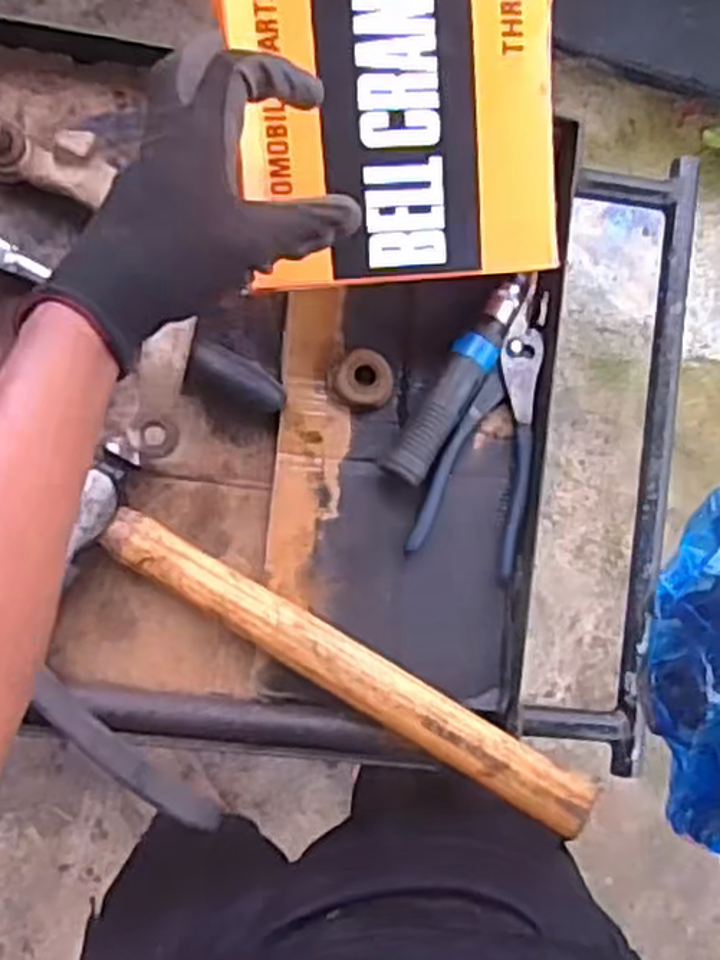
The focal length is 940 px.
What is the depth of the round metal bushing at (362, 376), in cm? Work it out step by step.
Edge pixels: (330, 379), (395, 379)
True span across the line of sight ≈ 4.4 cm
Apparent span = 395 - 330 = 65 px
Distance from the camera = focal length × true span / apparent span = 940 × 4.4 / 65 = 63.6 cm
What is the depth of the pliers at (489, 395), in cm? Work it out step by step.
Edge pixels: (529, 276), (498, 581)
True span across the line of sight ≈ 21.4 cm
Apparent span = √((529 - 498)² + (581 - 276)²) = 307 px
Distance from the camera = focal length × true span / apparent span = 940 × 21.4 / 307 = 65.5 cm
